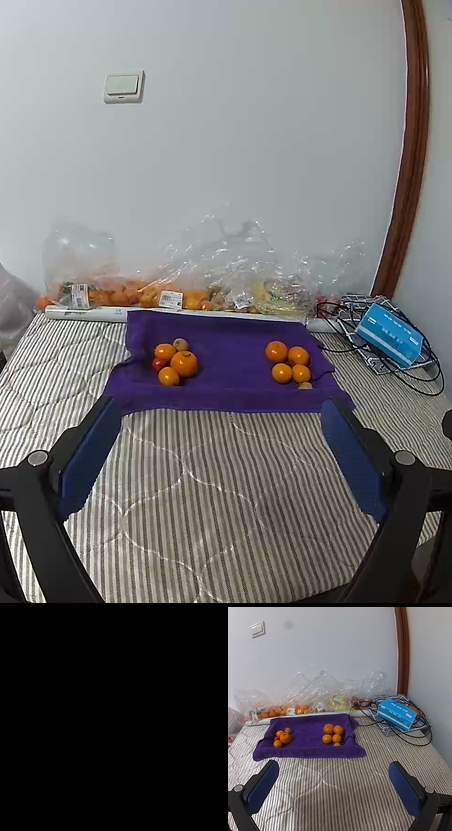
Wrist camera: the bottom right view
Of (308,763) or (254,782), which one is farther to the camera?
(308,763)

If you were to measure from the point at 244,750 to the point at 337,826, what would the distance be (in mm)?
478

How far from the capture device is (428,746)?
399 millimetres

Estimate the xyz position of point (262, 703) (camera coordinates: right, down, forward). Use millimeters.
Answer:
(-404, -86, 583)

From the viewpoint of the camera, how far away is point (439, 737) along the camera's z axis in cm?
43.8

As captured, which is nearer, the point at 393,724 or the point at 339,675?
the point at 393,724

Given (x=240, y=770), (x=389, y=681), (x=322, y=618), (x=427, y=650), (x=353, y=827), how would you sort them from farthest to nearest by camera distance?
1. (x=389, y=681)
2. (x=322, y=618)
3. (x=427, y=650)
4. (x=240, y=770)
5. (x=353, y=827)

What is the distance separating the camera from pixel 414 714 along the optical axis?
0.463 m

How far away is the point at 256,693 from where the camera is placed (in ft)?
1.675

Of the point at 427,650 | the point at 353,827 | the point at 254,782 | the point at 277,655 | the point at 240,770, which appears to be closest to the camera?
the point at 254,782

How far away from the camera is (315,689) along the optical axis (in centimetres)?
64.5

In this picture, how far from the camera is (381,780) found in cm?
31.5

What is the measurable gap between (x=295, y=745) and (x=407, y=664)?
0.718m

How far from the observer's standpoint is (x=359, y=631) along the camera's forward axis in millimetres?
568

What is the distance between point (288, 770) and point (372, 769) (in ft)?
0.856

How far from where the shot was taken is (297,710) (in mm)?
630

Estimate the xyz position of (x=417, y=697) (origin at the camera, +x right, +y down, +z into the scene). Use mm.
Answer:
(424, -121, 613)

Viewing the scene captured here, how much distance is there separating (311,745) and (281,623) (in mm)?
640

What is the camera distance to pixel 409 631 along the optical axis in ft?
1.683

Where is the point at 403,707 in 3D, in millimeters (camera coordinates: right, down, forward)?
(265, -49, 491)

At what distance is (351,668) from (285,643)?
1.266ft

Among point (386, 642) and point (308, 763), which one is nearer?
point (308, 763)

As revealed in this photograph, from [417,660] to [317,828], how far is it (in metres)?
0.785
